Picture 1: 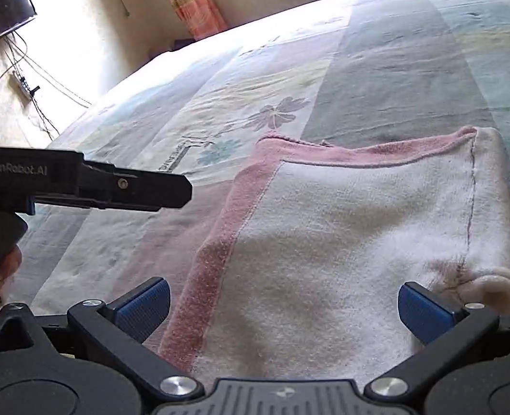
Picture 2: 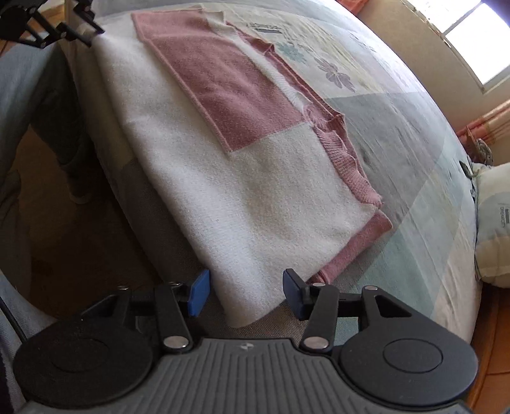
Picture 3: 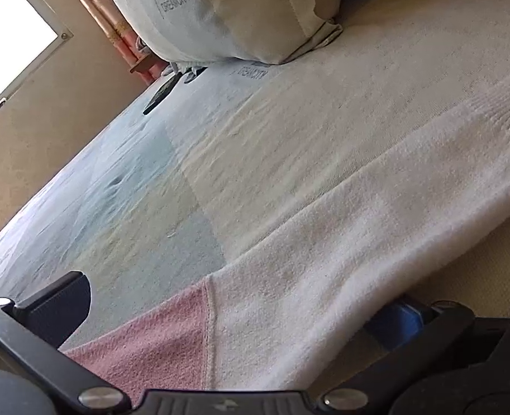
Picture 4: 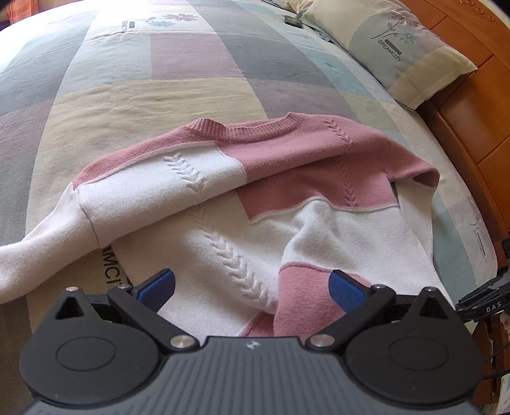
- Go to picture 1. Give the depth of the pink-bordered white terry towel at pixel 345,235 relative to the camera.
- Estimated at 21.6 cm.
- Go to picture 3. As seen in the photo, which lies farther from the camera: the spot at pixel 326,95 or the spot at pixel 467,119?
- The spot at pixel 326,95.
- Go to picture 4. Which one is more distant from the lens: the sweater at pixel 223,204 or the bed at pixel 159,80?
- The bed, by depth.
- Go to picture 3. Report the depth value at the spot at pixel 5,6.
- Roughly 194.1 cm.
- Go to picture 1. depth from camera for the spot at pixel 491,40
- The camera is 46.5 cm from the spot at pixel 491,40.
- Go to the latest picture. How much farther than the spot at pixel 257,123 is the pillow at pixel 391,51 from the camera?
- About 22.8 cm.
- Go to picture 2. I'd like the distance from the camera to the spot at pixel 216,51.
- I'd estimate 26.7 cm.
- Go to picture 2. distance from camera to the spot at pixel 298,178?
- The camera is 24.1 cm from the spot at pixel 298,178.
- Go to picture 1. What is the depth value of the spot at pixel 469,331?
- It's about 7.4 cm away.
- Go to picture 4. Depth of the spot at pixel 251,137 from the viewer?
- 29.7 cm, roughly.
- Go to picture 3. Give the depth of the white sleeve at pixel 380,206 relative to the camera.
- It's about 18.0 cm away.
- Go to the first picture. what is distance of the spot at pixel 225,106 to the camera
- I'd estimate 67.3 cm.
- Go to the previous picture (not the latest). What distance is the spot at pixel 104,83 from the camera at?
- Around 217.8 cm.
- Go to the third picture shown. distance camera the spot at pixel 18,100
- Around 207.8 cm.
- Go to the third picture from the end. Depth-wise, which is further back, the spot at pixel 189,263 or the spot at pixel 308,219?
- The spot at pixel 308,219 is deeper.
